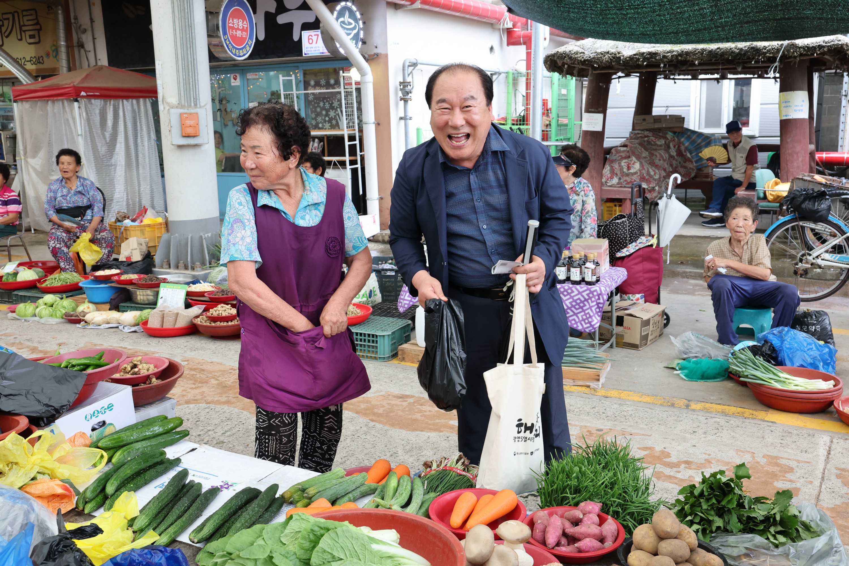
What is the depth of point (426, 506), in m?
2.479
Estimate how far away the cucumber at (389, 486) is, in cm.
252.1
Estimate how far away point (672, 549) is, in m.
2.066
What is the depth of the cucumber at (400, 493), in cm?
249.2
